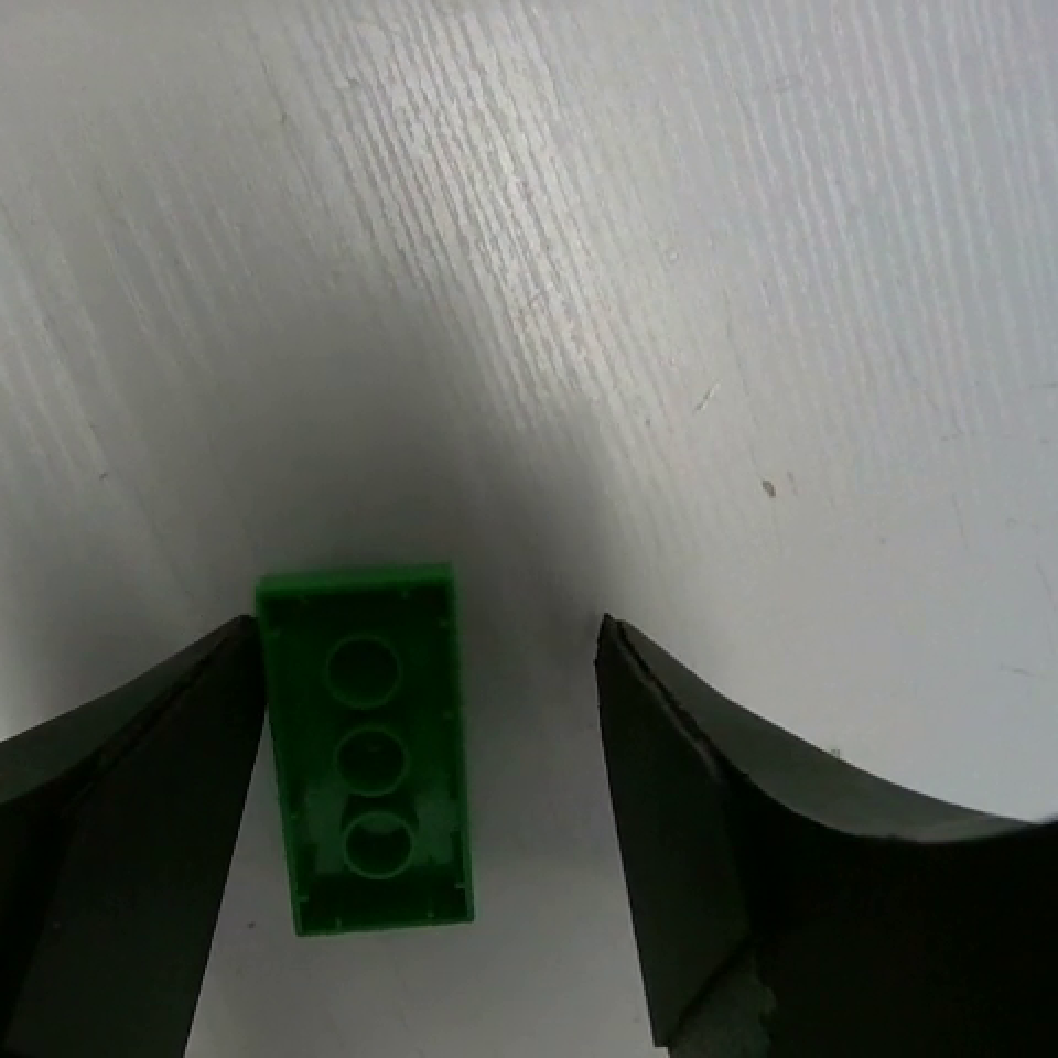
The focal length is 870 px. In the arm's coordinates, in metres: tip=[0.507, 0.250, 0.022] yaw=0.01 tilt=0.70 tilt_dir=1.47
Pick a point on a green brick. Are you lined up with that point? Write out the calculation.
Green brick: at (358, 640)
Spot straight below the gripper: (431, 638)
Error right in the image ≈ -0.012 m
Error up in the image ≈ 0.002 m
Image right, in the arm's axes = (cos(yaw), sin(yaw)) = (cos(0.01), sin(0.01)) = (1.000, 0.010)
Image up, in the arm's axes = (-sin(yaw), cos(yaw)) = (-0.010, 1.000)
Move = error right × image right + error up × image up = -0.012 × (1.000, 0.010) + 0.002 × (-0.010, 1.000) = (-0.012, 0.002) m
New position = tip + move = (0.507, 0.250) + (-0.012, 0.002) = (0.495, 0.252) m
Distance to move = √((-0.012)² + 0.002²) = 0.012 m
Lined up (within 0.02 m)? 0.012 < 0.02, so yes
